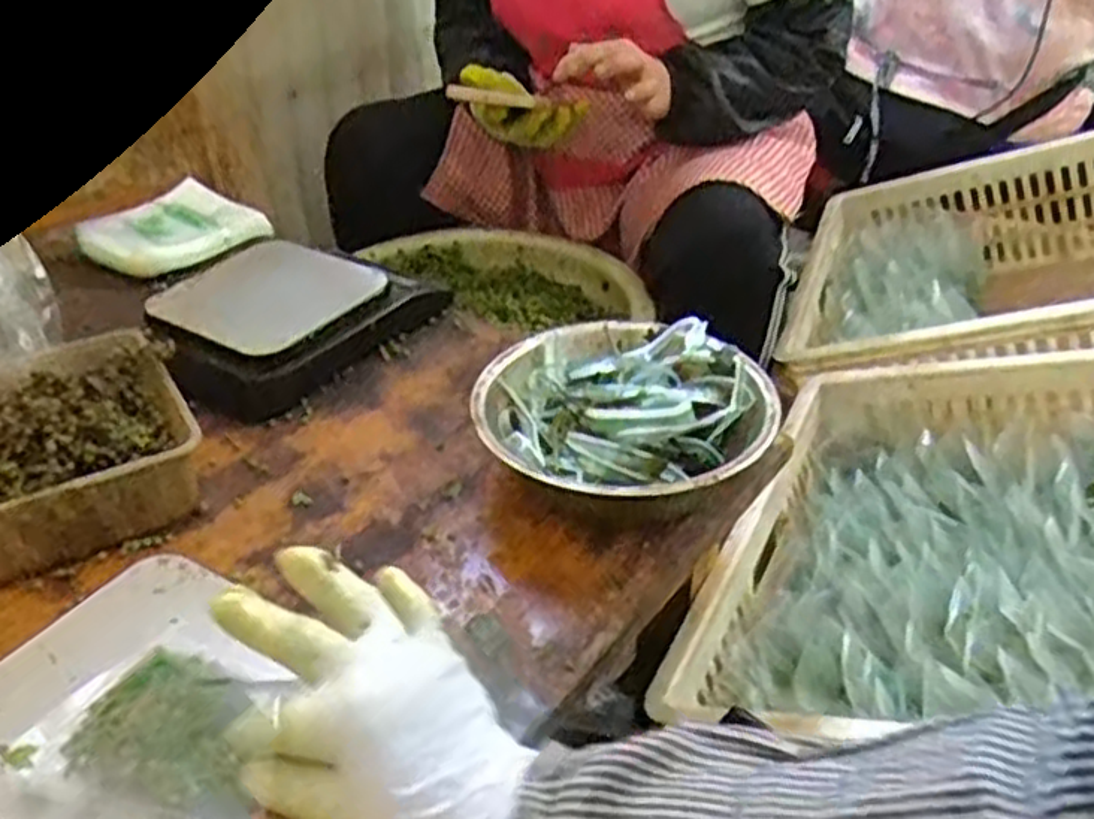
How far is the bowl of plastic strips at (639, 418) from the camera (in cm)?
64.6
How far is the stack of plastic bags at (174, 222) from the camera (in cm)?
94.9
